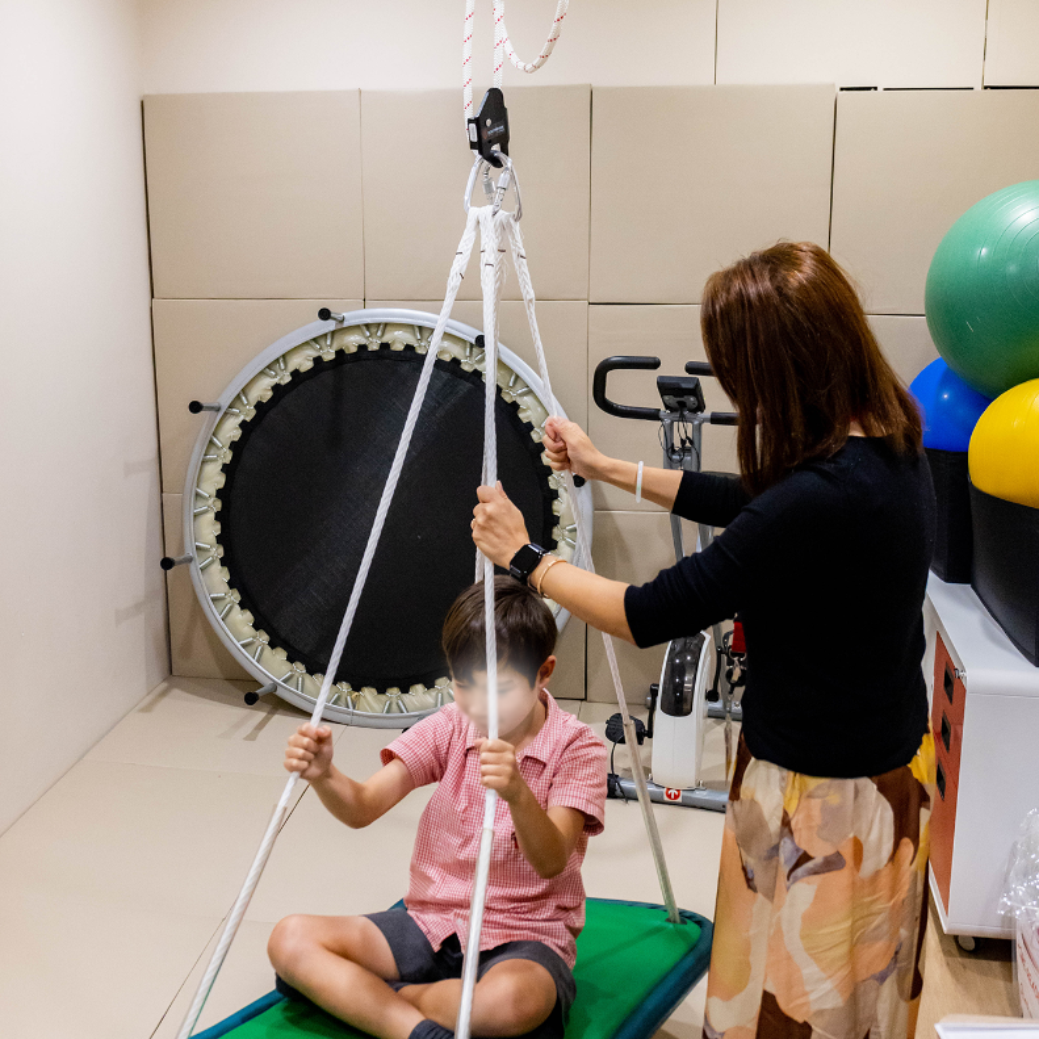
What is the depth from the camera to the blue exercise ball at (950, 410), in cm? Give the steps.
Edge pixels: (910, 384), (970, 437)
True size parallel to the image plane: about 19.3 cm
Apparent size = sqrt((970 - 910)^2 + (437 - 384)^2) = 80 px
Focal length: about 1250 px
Distance from the camera = focal length * true size / apparent size = 1250 * 19.3 / 80 = 301.6 cm
